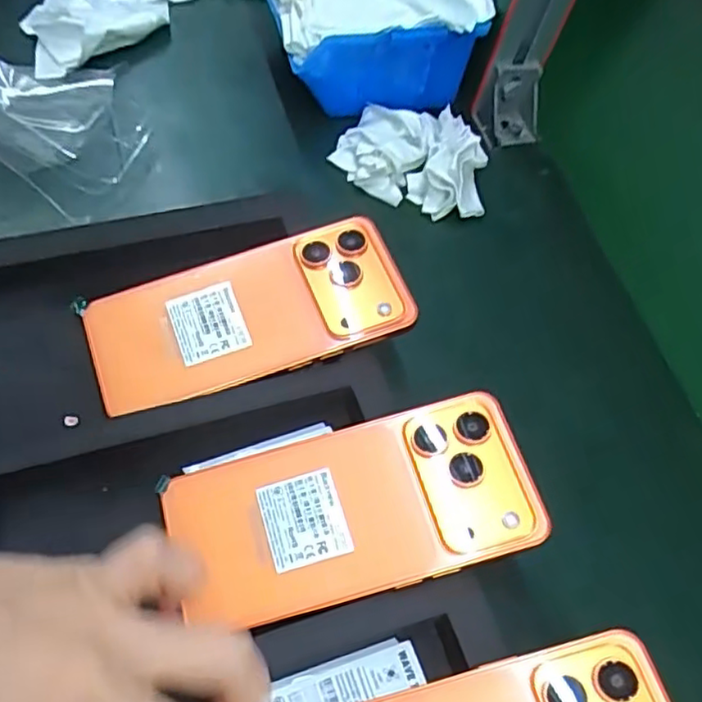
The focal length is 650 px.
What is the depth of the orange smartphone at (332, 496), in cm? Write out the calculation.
Edges: (184, 606), (545, 505)
Physical size parallel to the image plane ≈ 16.8 cm
Size in the image = sqrt((545 - 184)^2 + (606 - 505)^2) = 375 px
Depth = focal length * physical size / size in the image = 650 * 16.8 / 375 = 29.1 cm
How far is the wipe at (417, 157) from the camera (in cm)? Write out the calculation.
Edges: (327, 159), (488, 159)
Physical size parallel to the image plane ≈ 10.8 cm
Size in the image = 488 - 327 = 161 px
Depth = focal length * physical size / size in the image = 650 * 10.8 / 161 = 43.6 cm
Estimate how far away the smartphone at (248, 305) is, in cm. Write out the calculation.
Edges: (94, 366), (398, 269)
Physical size parallel to the image plane ≈ 16.4 cm
Size in the image = sqrt((398 - 94)^2 + (366 - 269)^2) = 319 px
Depth = focal length * physical size / size in the image = 650 * 16.4 / 319 = 33.4 cm
